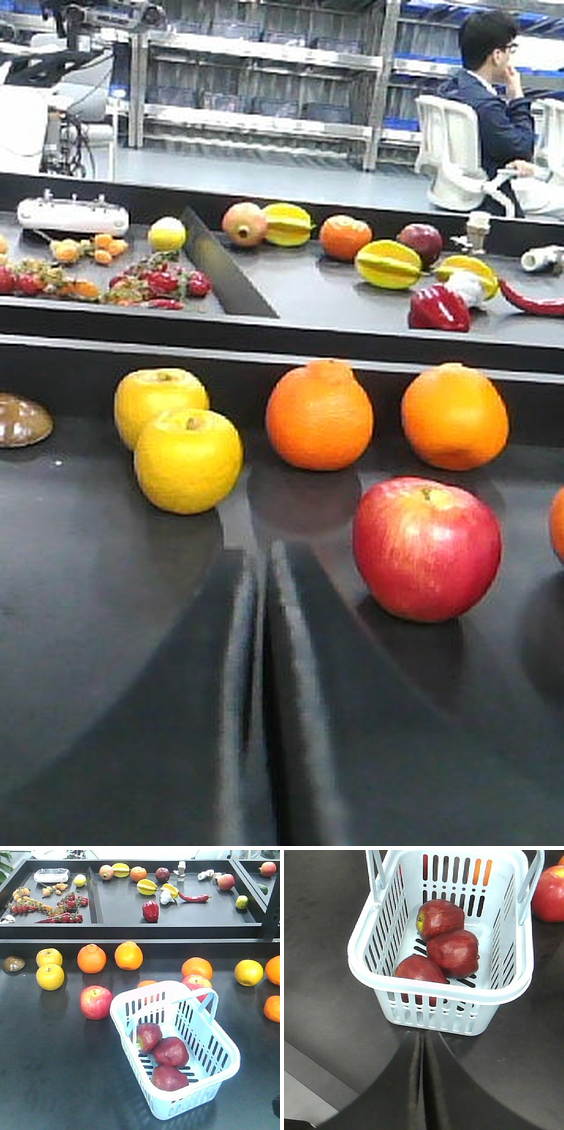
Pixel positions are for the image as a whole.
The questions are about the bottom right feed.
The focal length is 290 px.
- Is point x=478, y=937 further away from the camera than the basket @ x=433, y=1016? Write 1 for yes and 0 for no.
- 1
- How far does the camera sit from the apples @ x=418, y=969?
- about 15.2 inches
- What depth would a depth sensor at the camera report for point x=561, y=1075?
- about 15.2 inches
- Quick one: depth of point x=494, y=943?
- about 18.2 inches
- Based on this photo, what's the distance between the apples @ x=418, y=969 and point x=561, y=1075?
- about 9.1 inches
- Which one is closer to the lens, point x=535, y=938 or point x=385, y=1104, in this image?
- point x=385, y=1104
